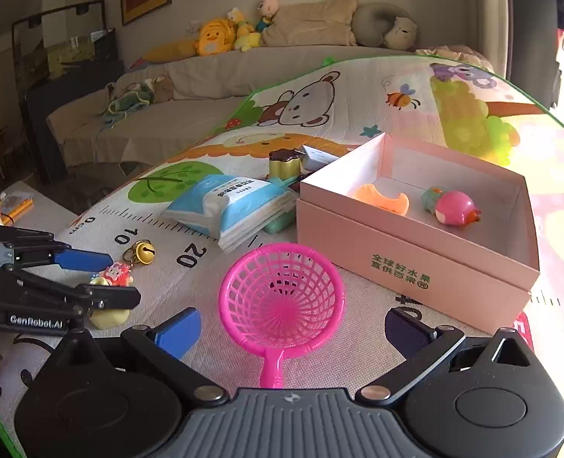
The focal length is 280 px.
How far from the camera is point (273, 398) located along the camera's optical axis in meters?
0.05

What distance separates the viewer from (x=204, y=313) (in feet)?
0.68

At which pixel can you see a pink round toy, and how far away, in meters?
(455,208), 0.257 meters

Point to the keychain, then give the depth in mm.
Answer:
(116,275), 203 mm

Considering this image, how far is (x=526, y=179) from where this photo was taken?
0.31 metres

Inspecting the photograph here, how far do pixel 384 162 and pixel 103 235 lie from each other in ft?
1.23

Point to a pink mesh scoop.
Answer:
[285,294]

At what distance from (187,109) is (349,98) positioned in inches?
36.72

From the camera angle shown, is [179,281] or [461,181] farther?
[461,181]

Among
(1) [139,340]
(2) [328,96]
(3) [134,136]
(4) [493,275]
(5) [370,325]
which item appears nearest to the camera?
(1) [139,340]

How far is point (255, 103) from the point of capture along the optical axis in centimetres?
85.1

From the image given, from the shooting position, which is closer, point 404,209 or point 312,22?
point 404,209

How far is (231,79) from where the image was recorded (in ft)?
4.57

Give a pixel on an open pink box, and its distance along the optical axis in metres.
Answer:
[402,259], 0.189 metres

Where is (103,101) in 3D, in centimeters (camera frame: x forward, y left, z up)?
(174.7, 140.9, 101.7)

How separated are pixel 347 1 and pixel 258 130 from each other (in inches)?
39.92

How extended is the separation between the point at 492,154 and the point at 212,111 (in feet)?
3.49

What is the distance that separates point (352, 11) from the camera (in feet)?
3.38

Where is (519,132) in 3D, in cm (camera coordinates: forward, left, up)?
(34.8, -41.8, 17.9)

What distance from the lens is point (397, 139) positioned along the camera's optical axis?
332 millimetres

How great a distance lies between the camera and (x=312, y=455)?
37mm
